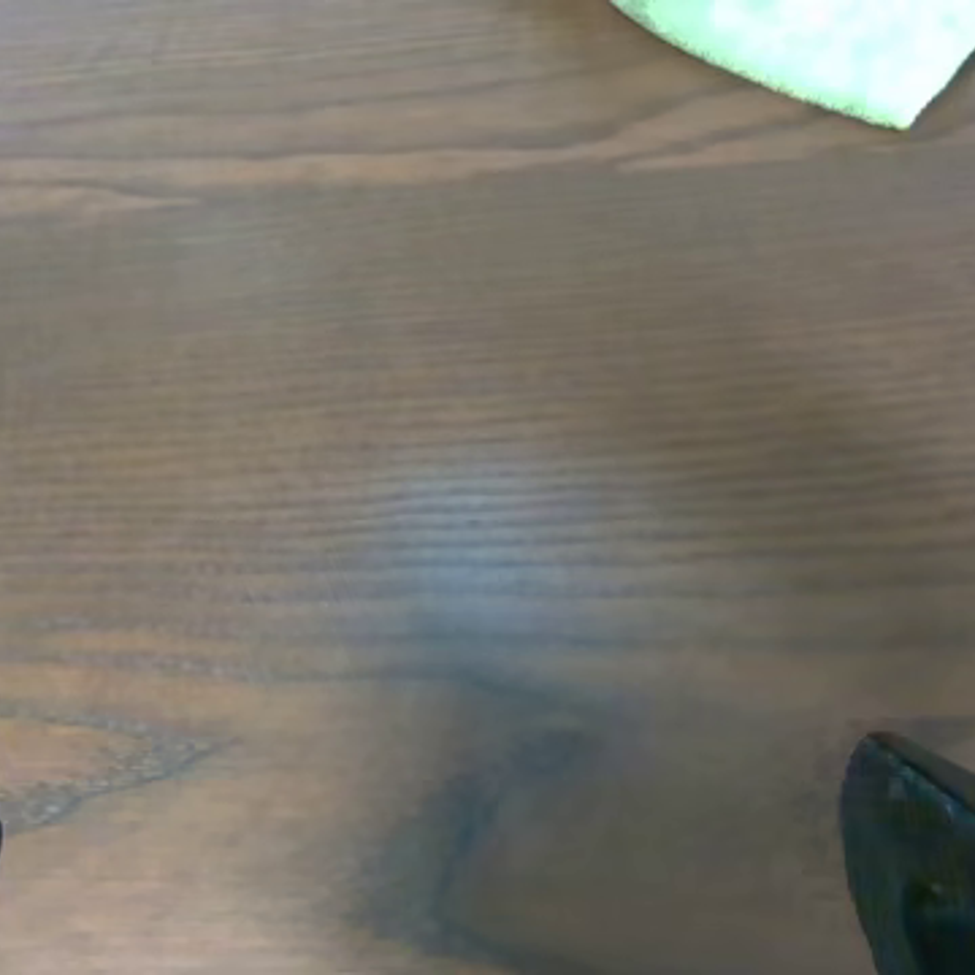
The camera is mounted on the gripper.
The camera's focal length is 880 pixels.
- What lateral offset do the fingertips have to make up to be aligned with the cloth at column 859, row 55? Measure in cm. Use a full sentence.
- For the fingers to line up with the cloth at column 859, row 55, the hand should shift 13.9 centimeters to the right.
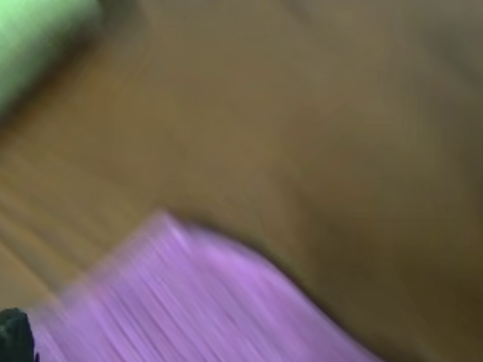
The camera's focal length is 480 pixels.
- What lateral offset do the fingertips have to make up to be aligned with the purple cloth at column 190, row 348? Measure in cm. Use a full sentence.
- For the fingers to line up with the purple cloth at column 190, row 348, the hand should shift 3.4 centimeters to the left.
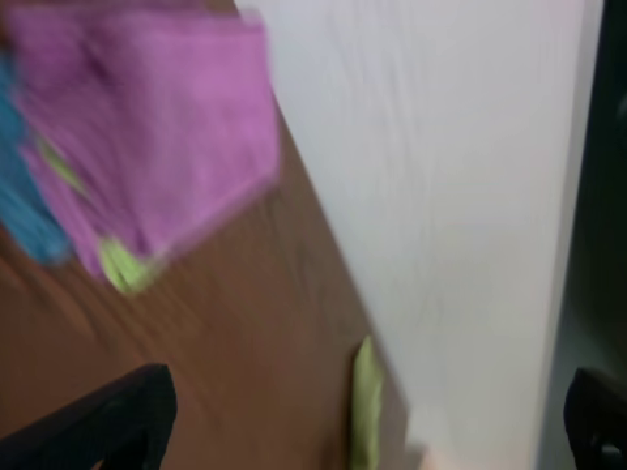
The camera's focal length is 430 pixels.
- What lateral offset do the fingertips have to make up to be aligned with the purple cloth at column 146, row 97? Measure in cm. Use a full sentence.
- For the fingers to line up with the purple cloth at column 146, row 97, the hand should shift 10.8 centimeters to the left.
